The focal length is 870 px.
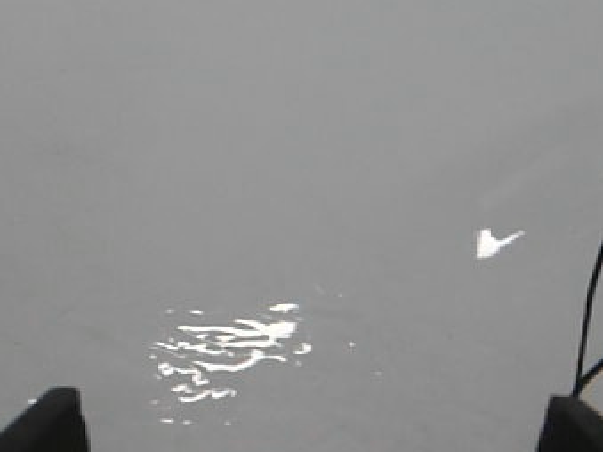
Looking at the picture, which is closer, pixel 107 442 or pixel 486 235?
pixel 107 442

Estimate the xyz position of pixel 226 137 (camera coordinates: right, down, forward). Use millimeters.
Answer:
(-20, -24, 240)

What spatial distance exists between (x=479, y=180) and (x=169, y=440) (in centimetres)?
11.9

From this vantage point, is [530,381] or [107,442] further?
[530,381]

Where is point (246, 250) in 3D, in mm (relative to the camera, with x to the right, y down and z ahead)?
(-15, 6, 238)

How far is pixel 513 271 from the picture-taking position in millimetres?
267

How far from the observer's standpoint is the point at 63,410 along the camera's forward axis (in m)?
0.105

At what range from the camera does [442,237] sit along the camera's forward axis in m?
0.260

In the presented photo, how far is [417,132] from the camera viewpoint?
0.262 m

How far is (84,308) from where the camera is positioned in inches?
8.69

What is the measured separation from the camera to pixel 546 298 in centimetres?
27.0

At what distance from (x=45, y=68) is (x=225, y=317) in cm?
7.9

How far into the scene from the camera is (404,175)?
0.846 ft

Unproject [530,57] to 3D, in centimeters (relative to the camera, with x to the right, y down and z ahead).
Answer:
(7.4, -5.4, 28.0)

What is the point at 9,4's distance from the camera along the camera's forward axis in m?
0.225

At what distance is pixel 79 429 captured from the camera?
10.5 cm

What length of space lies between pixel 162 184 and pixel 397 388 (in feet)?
0.285

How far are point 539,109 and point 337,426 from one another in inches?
4.71

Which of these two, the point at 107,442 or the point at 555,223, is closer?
the point at 107,442

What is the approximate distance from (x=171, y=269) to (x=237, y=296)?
0.75 inches

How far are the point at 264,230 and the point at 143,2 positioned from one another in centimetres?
7.0
